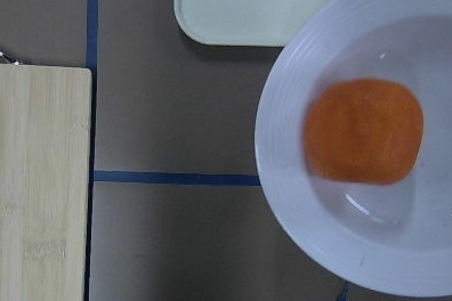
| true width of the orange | 9.9 centimeters |
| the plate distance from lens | 44.3 centimeters |
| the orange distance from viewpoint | 41.8 centimeters |
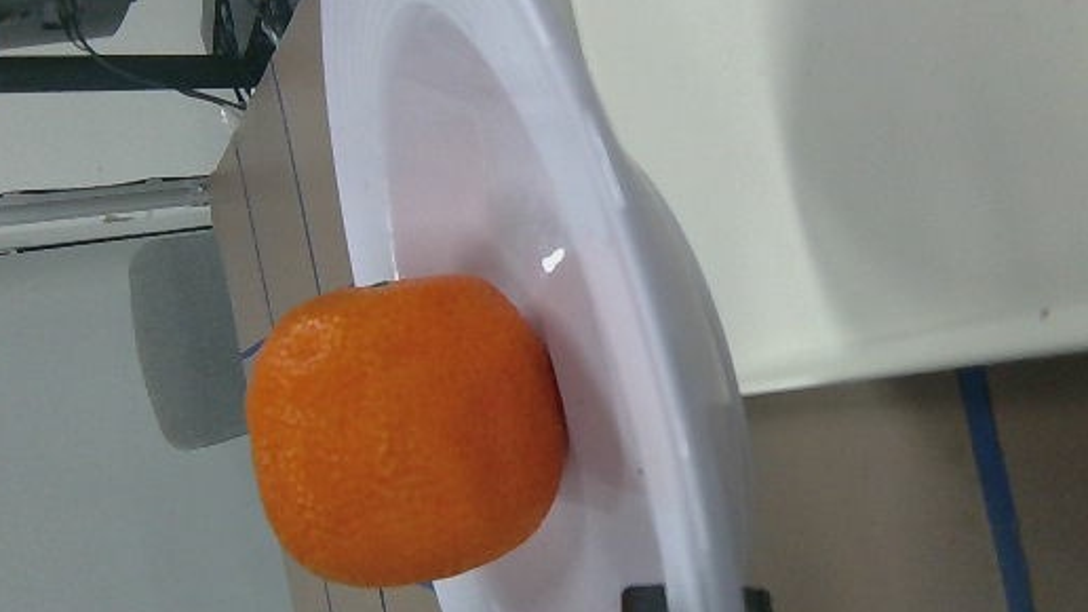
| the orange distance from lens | 19.0 centimeters |
